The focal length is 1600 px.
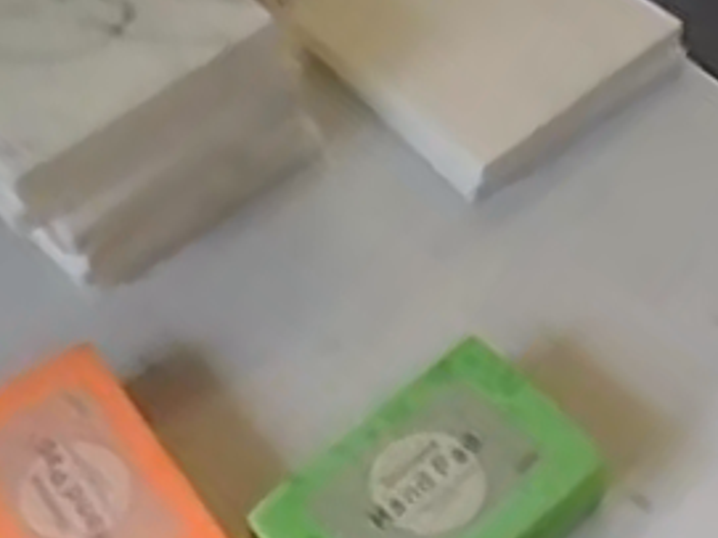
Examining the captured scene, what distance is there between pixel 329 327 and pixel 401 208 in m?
0.054

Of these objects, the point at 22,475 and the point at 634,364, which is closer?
the point at 22,475

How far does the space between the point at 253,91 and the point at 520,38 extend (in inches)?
4.79

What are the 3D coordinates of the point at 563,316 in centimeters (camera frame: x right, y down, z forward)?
(6.7, 1.6, 52.8)

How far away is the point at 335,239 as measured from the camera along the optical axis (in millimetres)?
563

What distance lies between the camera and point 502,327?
529 mm

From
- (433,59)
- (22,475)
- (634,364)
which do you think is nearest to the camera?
(22,475)

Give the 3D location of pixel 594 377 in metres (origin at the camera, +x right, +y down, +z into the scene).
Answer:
(0.075, 0.035, 0.512)

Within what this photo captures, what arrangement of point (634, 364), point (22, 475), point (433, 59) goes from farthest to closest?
point (433, 59), point (634, 364), point (22, 475)

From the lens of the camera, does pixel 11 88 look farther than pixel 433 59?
No

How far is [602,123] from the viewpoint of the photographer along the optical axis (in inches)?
22.65

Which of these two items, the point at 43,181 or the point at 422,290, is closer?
the point at 43,181

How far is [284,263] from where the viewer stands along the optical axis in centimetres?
55.9

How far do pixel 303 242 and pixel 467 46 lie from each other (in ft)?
0.330

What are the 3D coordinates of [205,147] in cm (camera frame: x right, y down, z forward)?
(-5.1, -4.0, 53.0)

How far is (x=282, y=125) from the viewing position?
557 millimetres

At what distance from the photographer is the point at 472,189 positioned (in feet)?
1.848

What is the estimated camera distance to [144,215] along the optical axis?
531 millimetres

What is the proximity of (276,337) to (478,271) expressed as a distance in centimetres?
7.2

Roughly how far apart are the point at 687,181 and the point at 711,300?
1.97 inches

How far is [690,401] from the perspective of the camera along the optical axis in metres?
0.513

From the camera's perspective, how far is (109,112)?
19.61 inches

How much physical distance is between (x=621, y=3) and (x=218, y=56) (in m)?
0.173
